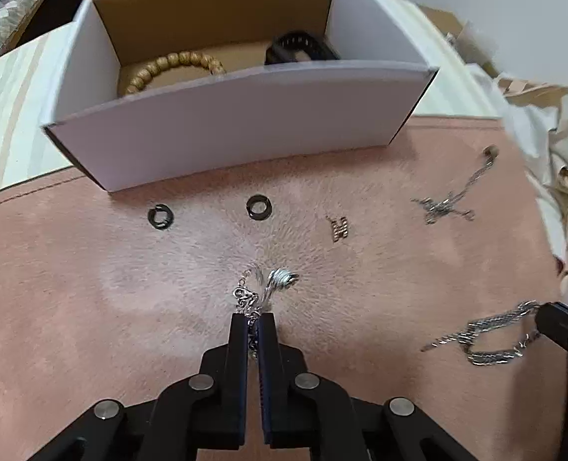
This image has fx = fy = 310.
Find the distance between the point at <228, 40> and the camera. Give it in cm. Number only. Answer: 20.1
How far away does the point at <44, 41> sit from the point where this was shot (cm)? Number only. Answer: 20.7
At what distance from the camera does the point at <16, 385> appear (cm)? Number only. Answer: 11.3
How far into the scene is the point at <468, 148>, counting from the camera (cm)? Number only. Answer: 20.0
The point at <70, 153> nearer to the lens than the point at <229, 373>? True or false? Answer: false
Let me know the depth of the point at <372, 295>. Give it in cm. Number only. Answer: 15.7
